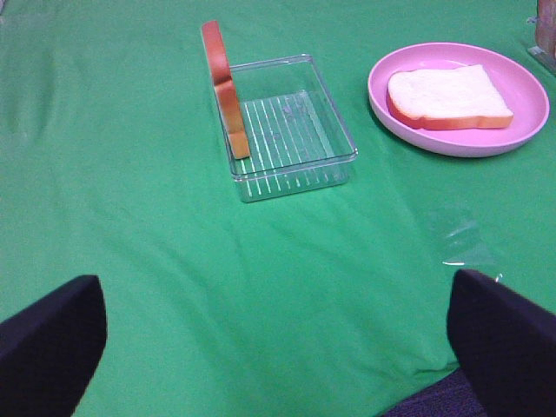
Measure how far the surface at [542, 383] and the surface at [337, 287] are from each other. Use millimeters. About 316 mm.
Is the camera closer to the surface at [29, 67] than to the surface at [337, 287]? No.
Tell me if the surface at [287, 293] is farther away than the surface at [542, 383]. Yes.
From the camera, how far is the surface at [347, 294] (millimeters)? About 389 mm.
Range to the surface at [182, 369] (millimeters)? About 351 mm.
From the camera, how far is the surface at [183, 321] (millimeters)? About 377 mm.
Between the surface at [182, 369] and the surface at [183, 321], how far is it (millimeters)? About 40 mm.
